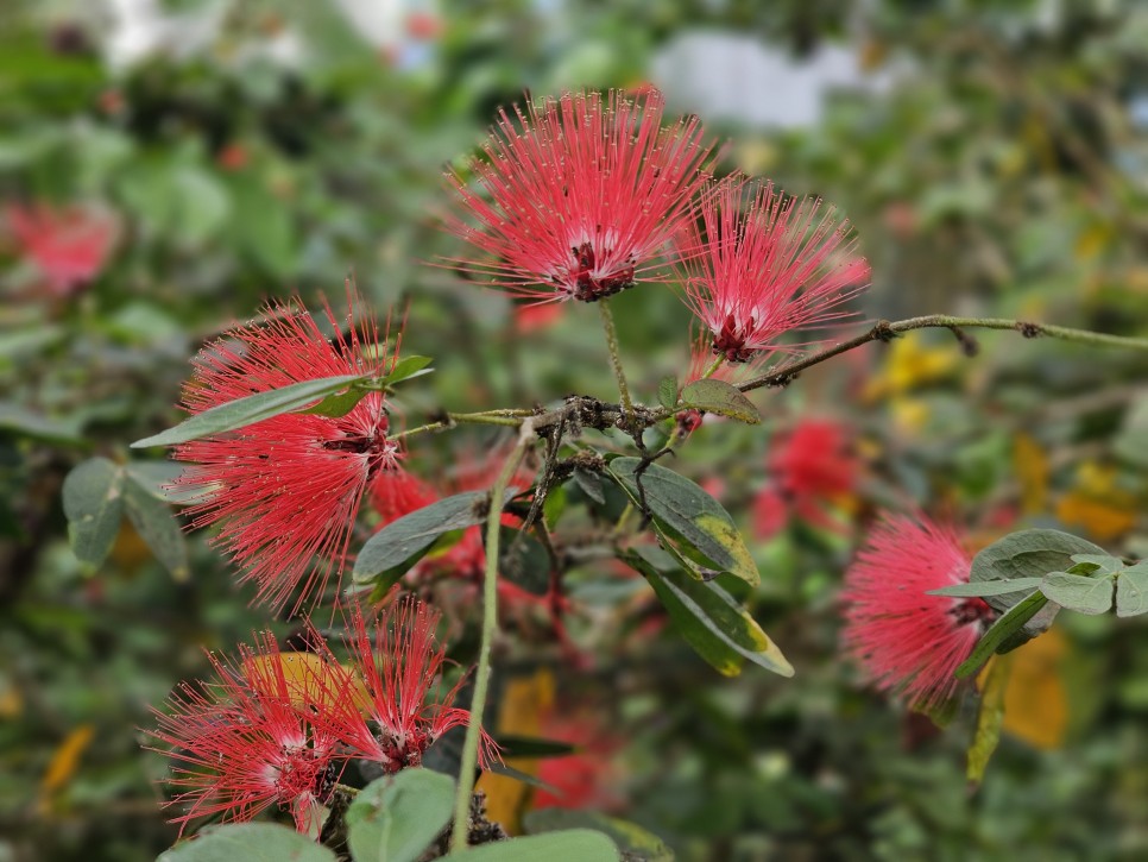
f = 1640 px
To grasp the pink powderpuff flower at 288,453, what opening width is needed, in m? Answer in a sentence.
I'd estimate 0.069 m.
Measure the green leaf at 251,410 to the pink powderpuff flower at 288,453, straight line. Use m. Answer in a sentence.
They're about 0.039 m apart.
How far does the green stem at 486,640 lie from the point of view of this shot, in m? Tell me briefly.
Depth: 0.322 m.
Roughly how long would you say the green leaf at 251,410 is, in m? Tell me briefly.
0.049 m or so.
